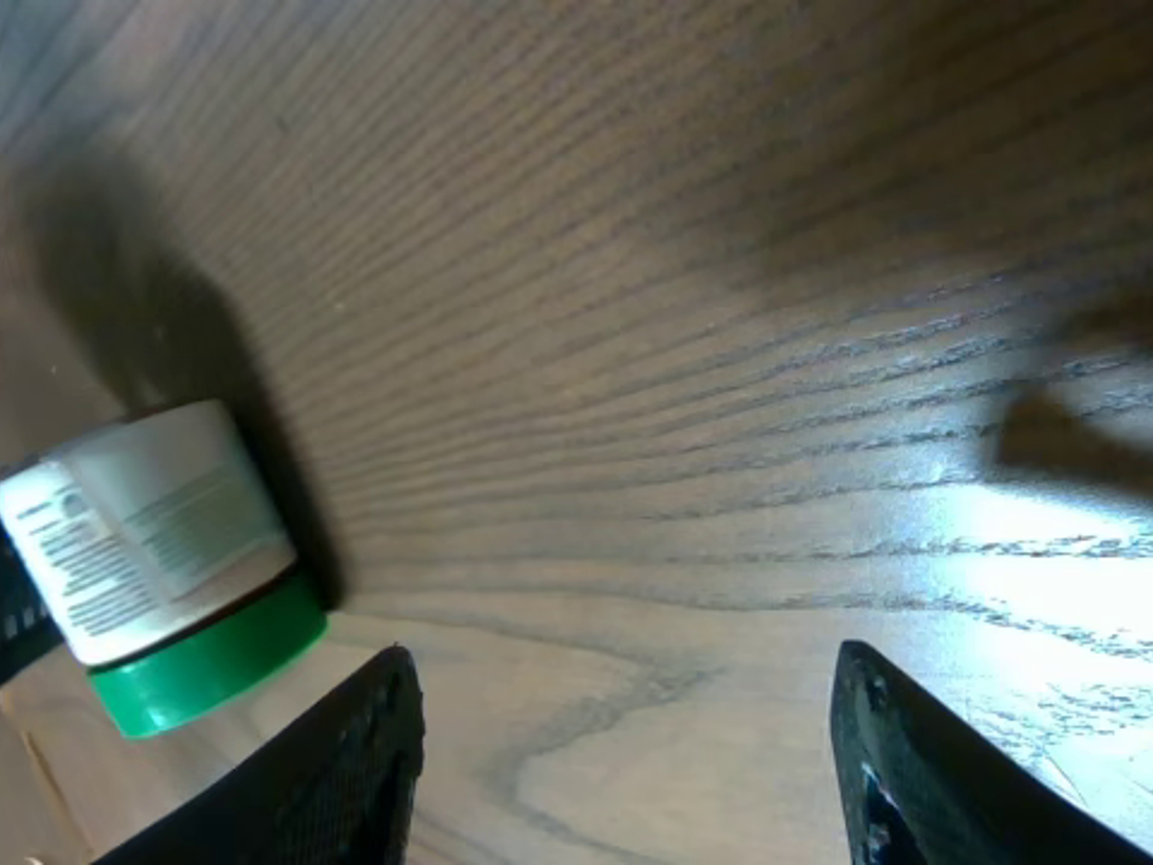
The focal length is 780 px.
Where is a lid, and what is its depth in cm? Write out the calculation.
Position in the image: (164, 688)
Edges: (199, 631), (231, 698)
Span in pixels = √((231 − 199)² + (698 − 631)²) = 74 px
Real span ≈ 2.2 cm
Depth = focal length × real span / span in pixels = 780 × 2.2 / 74 = 23.2 cm
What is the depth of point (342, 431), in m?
0.219
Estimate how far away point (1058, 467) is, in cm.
10.6
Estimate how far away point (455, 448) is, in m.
0.188
